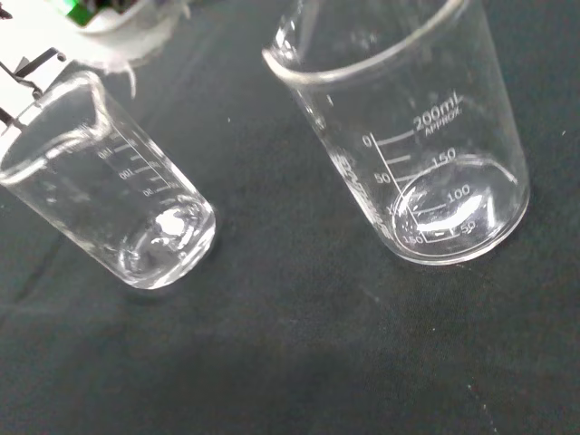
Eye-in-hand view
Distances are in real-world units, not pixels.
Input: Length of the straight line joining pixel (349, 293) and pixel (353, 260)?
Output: around 1.7 centimetres
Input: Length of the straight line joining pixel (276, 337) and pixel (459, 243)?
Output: around 8.6 centimetres
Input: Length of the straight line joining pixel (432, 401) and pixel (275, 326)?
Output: around 7.8 centimetres
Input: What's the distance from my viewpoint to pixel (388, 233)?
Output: around 22.2 centimetres
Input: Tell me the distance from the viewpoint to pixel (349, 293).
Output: around 23.6 centimetres
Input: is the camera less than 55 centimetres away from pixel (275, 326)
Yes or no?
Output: yes
